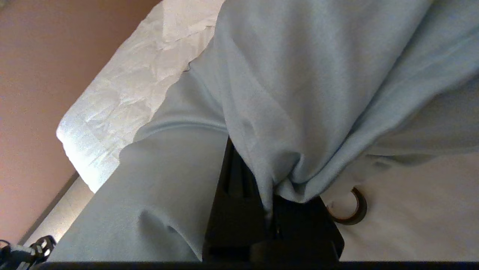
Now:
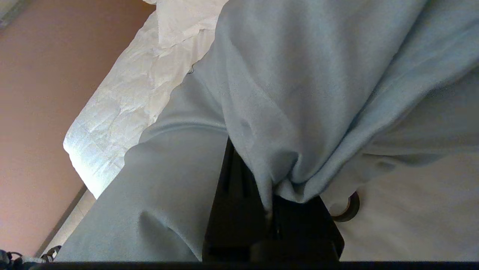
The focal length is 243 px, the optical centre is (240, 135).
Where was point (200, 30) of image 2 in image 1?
[207, 27]
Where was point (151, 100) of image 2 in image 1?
[153, 93]
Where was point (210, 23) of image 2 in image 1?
[218, 20]
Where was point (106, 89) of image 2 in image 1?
[105, 79]
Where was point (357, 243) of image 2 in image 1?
[363, 247]
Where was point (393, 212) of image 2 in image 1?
[400, 217]
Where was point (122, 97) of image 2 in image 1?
[122, 88]
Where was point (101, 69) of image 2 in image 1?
[99, 58]
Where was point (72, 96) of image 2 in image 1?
[67, 84]
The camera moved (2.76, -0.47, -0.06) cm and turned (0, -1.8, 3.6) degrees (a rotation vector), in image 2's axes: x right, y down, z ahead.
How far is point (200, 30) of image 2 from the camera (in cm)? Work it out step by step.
Same point in image 1: (207, 27)
Lens distortion: small
Corrected for the turn = (207, 27) rotated by (0, 1.8, -3.6) degrees = (208, 29)
Shift in x = 208 - 200 = 8 px, too small to triangulate
Depth: about 85.1 cm
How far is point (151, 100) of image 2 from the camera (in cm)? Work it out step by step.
Same point in image 1: (153, 93)
Lens distortion: small
Corrected for the turn = (153, 93) rotated by (0, 1.8, -3.6) degrees = (159, 99)
Shift in x = 159 - 151 = 8 px, too small to triangulate
Depth: about 84.7 cm
